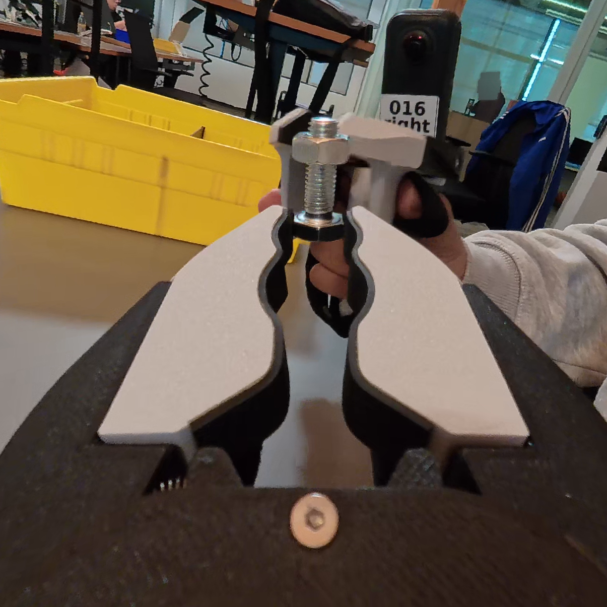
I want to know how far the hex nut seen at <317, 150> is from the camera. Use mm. around 113 mm
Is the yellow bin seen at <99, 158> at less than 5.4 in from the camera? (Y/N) N
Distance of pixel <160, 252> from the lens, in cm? around 36.4 cm
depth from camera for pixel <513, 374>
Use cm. around 7.4 cm
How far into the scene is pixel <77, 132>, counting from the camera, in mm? around 319 mm
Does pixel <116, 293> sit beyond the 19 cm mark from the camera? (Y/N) Y
